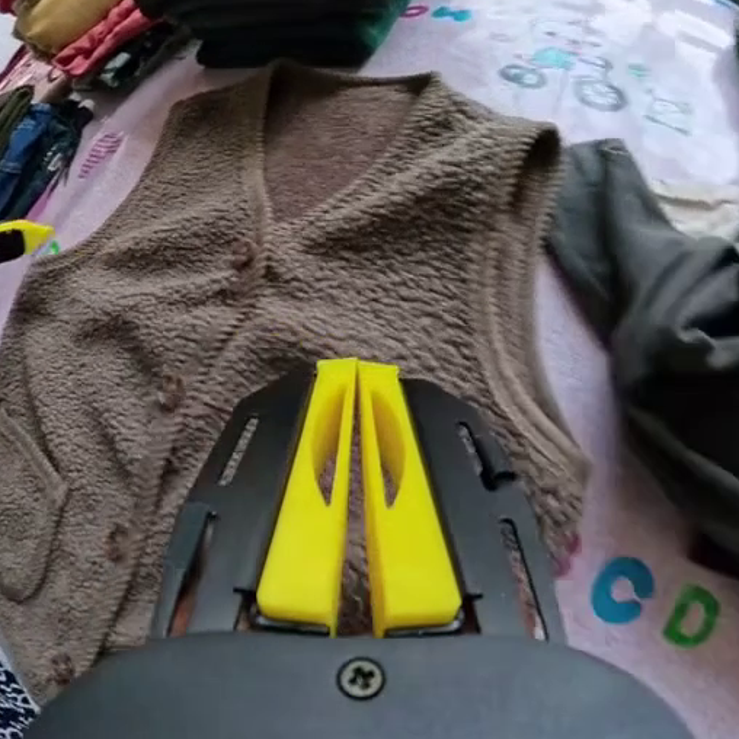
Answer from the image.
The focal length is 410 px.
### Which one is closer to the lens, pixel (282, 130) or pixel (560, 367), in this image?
It's pixel (560, 367).

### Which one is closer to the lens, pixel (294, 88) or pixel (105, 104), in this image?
It's pixel (294, 88).

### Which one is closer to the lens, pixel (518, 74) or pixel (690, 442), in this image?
It's pixel (690, 442).

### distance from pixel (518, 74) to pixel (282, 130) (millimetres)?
Around 231 mm, point to point.

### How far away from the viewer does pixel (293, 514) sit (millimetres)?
I'd say 73 mm.

